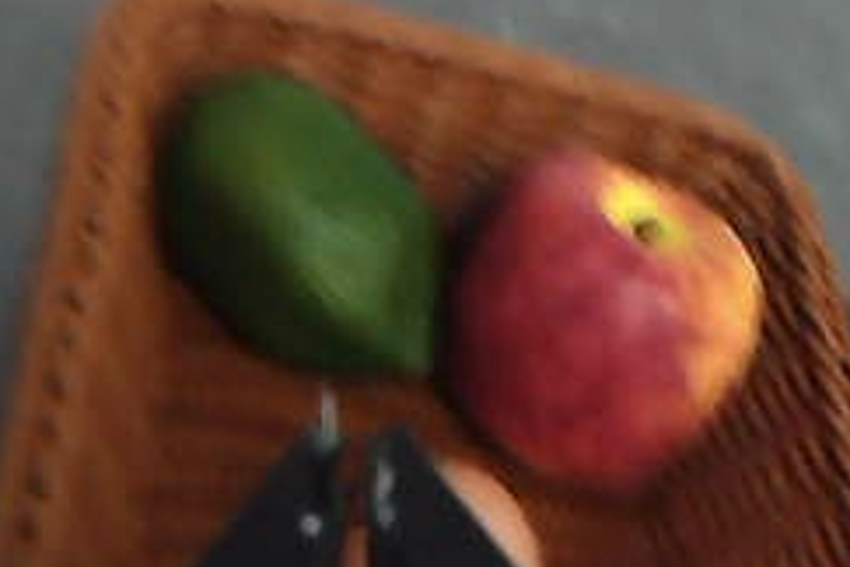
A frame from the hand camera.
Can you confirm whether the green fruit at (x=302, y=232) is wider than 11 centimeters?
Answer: No.
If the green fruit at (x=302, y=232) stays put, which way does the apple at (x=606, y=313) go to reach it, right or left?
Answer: left
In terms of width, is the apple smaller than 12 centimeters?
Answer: Yes.
